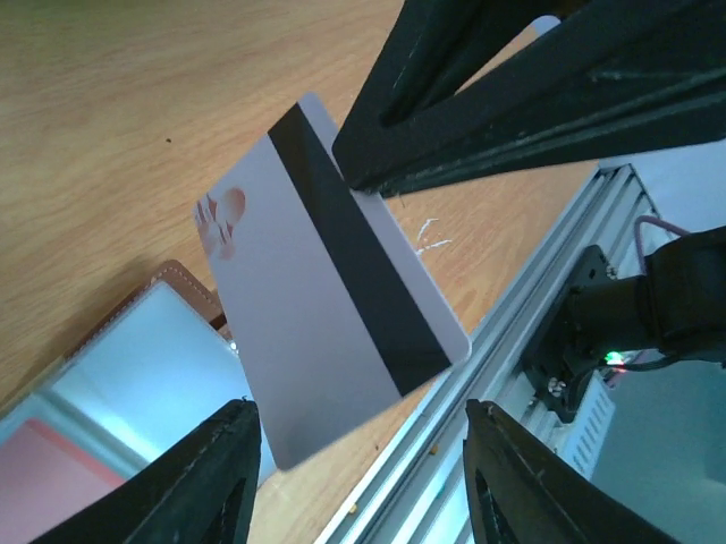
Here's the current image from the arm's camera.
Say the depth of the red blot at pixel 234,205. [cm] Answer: 12.7
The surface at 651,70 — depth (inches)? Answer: 2.5
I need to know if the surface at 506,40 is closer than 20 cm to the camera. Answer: Yep.
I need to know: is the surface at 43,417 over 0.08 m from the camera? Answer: Yep.
